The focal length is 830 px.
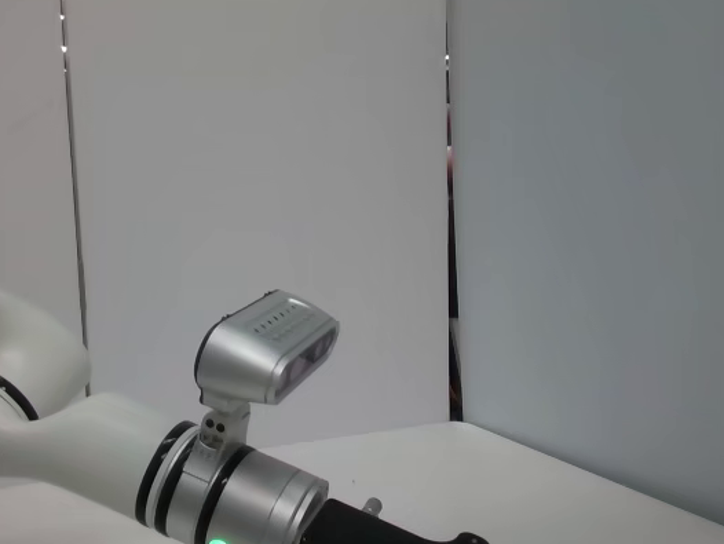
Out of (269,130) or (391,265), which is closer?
(269,130)

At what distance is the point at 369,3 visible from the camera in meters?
0.868

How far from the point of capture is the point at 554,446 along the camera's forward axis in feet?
2.710

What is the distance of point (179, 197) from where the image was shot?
0.800 m

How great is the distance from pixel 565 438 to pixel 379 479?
0.626ft

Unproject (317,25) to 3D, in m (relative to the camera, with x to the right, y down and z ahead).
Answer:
(-0.045, -0.247, 0.844)

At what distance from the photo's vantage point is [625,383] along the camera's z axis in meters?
0.730

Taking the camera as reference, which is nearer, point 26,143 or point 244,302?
point 26,143

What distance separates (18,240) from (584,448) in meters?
0.549

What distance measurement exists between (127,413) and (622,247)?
46.5 cm

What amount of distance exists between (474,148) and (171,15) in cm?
33.4

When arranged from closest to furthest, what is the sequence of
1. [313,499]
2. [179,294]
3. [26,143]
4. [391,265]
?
1. [313,499]
2. [26,143]
3. [179,294]
4. [391,265]

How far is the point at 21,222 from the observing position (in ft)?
2.426

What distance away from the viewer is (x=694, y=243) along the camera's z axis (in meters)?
0.652

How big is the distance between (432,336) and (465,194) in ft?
0.543

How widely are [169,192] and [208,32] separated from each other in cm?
15.4

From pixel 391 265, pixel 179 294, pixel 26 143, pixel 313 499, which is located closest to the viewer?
pixel 313 499

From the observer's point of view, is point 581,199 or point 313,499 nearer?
point 313,499

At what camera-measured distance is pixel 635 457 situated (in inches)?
28.76

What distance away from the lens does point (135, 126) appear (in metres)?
0.773

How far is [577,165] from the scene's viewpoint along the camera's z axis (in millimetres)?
757

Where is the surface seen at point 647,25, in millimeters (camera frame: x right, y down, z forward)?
(227, -196, 672)

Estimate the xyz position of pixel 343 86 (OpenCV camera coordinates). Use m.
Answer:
(-0.019, -0.192, 0.865)
